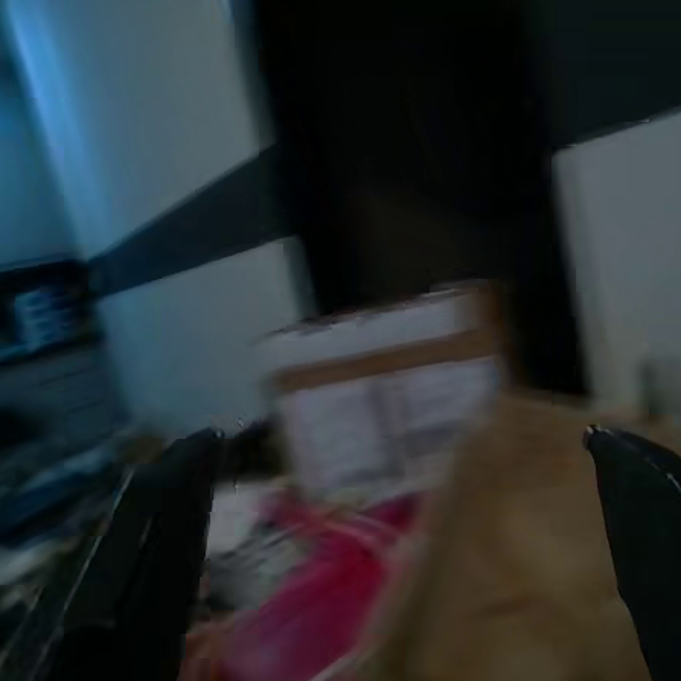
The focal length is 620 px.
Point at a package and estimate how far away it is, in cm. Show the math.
Location: (378, 387)
Edge pixels: (282, 426), (505, 371)
Size in pixels = sqrt((505 - 282)^2 + (426 - 371)^2) = 230 px
Physical size: about 22.1 cm
Distance from the camera = focal length * physical size / size in pixels = 620 * 22.1 / 230 = 59.6 cm
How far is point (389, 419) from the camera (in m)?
0.574
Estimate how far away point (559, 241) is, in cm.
85.7
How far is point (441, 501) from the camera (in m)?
0.296
